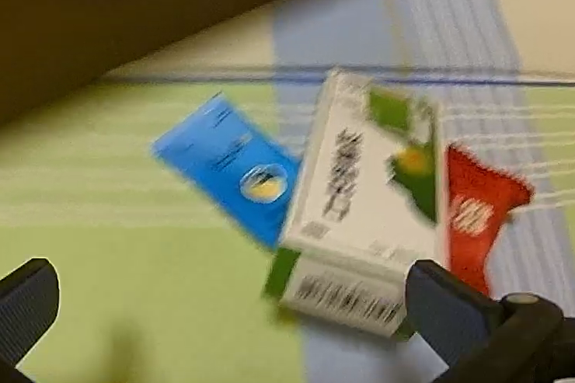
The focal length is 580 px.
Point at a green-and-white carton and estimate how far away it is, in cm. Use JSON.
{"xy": [365, 209], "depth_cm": 19.0}
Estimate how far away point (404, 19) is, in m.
0.311
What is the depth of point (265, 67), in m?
0.287
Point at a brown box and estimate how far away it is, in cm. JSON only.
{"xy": [7, 9], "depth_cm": 20.0}
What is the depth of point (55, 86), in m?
0.259
